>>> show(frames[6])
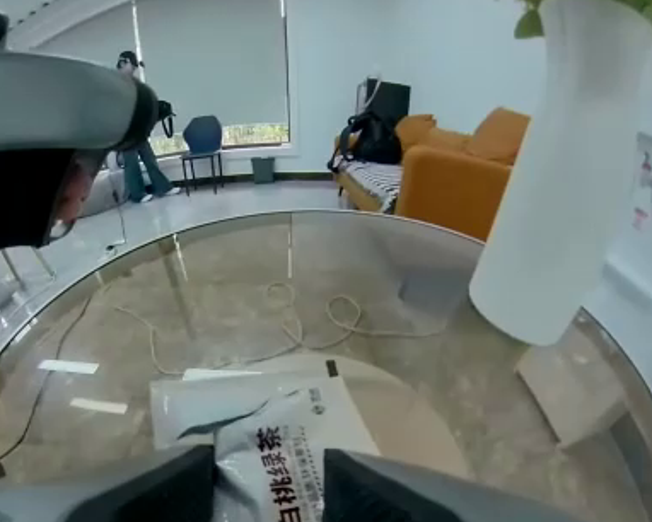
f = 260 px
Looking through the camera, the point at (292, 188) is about 2.898 meters away.
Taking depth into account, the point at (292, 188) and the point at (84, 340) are 2.853 meters apart.
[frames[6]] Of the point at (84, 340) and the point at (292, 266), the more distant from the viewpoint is the point at (292, 266).
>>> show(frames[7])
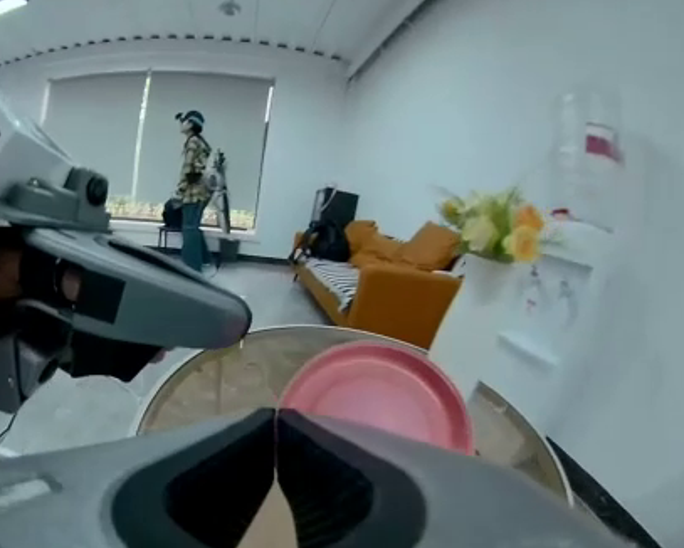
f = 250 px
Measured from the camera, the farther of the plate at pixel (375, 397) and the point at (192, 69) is the point at (192, 69).
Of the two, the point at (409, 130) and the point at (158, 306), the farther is the point at (409, 130).
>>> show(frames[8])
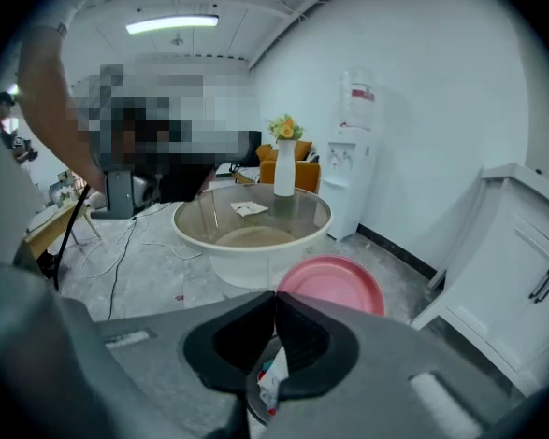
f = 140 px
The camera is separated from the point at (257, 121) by 2.838 meters.
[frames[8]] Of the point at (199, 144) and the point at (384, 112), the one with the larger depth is the point at (384, 112).
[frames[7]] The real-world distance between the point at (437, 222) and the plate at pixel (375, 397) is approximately 1.777 meters.
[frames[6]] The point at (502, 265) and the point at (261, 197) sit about 2.534 meters from each other.
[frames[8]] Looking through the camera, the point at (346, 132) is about 0.819 meters away.
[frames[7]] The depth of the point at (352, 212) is 2.997 meters.
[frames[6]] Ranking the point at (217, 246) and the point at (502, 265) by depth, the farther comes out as the point at (217, 246).
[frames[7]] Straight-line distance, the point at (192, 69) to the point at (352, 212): 2.920 meters.
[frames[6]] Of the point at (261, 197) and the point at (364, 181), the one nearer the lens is the point at (364, 181).
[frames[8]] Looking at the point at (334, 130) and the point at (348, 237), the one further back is the point at (348, 237).
